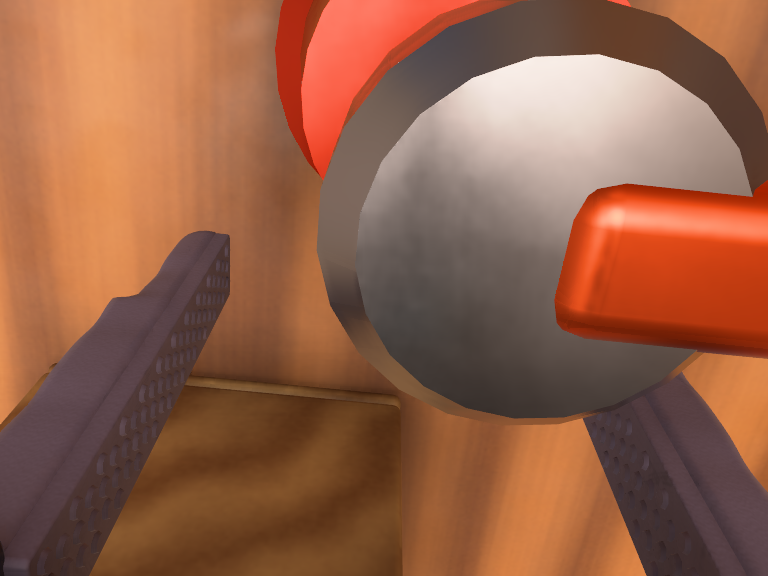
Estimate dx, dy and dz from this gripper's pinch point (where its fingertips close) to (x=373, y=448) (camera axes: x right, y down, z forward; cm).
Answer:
(-0.5, 5.1, 3.5)

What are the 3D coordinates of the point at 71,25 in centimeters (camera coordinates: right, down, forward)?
(-8.5, -7.1, 18.1)

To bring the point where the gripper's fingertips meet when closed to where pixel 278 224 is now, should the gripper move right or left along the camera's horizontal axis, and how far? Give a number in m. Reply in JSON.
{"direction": "left", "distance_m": 0.034}

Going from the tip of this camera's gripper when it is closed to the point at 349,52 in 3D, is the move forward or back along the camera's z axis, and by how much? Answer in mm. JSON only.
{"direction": "back", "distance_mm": 47}

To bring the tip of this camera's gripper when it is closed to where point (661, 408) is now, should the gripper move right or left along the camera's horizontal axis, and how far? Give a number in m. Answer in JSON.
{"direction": "right", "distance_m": 0.045}

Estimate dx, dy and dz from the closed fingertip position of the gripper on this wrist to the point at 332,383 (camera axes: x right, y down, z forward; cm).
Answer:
(-2.0, 3.5, 6.2)

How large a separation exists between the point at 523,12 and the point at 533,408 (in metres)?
0.038

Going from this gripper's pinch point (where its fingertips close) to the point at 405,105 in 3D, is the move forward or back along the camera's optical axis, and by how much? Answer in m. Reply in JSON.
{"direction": "back", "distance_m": 0.112}

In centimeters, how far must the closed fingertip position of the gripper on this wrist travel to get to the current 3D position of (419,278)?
10.6

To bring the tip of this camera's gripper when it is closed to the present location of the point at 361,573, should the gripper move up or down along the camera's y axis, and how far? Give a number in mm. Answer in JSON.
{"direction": "down", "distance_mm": 71}

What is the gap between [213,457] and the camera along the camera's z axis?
19.3 centimetres

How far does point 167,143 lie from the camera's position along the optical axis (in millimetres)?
195

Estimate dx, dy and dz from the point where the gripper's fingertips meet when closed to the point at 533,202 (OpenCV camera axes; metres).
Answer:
(0.011, -0.006, -0.109)

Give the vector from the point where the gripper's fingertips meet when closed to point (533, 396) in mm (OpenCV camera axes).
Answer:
(13, 13, -100)

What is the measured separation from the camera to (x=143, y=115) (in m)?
0.191

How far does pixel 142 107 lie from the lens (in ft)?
0.625

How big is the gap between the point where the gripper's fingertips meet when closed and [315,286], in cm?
5.2

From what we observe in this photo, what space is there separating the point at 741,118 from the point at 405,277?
3.2cm

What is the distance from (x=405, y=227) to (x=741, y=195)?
1.16 inches

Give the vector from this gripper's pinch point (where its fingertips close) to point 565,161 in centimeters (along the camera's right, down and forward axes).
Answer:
(1.4, -0.9, -11.1)
